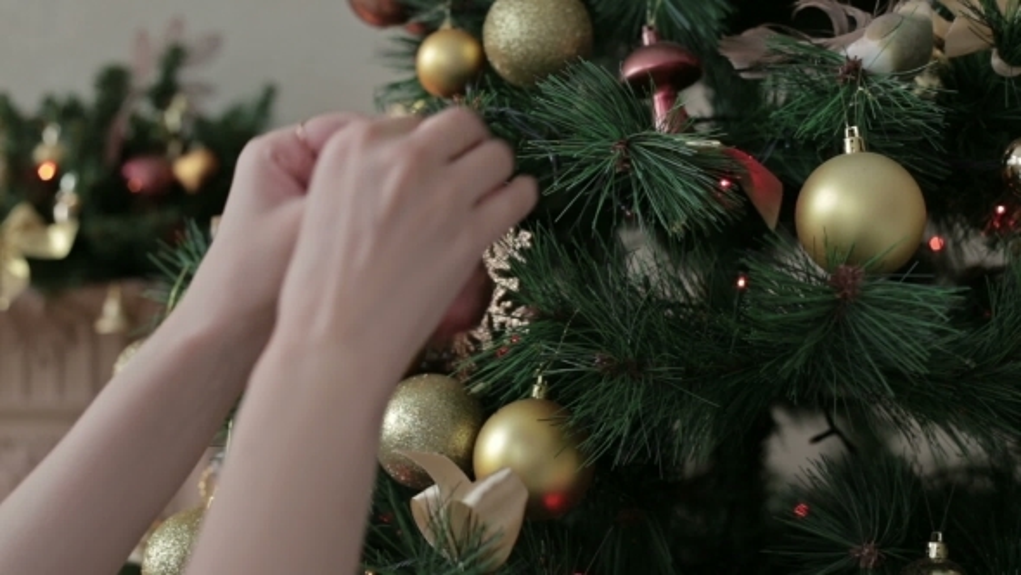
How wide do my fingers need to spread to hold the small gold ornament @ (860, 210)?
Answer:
Best guess: 5.9 centimeters.
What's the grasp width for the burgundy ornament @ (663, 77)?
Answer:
Something like 3.6 centimeters.
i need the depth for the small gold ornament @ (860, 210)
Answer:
Roughly 79.0 centimeters from the viewpoint.
